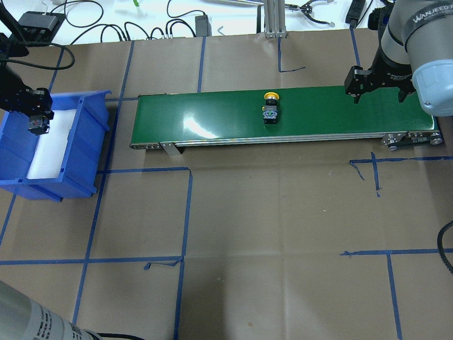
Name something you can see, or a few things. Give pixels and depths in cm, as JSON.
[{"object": "black power adapter", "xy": [203, 27], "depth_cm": 120.9}, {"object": "aluminium frame post", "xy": [275, 28], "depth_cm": 103.8}]
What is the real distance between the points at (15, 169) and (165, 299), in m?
0.517
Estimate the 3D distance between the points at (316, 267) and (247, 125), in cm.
39.4
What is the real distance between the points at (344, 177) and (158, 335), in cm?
57.3
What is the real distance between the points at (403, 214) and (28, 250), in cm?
94.2
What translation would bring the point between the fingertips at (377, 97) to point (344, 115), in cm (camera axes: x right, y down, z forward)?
-3.4, 0.9, 17.2
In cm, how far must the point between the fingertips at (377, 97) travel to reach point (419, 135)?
22.2
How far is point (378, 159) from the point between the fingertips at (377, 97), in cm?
23.2
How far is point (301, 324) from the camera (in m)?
0.721
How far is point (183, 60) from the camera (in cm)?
105.2
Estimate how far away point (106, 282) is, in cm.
78.2
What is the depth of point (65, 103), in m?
0.952
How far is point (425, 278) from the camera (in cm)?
74.7
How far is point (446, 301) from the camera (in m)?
0.725
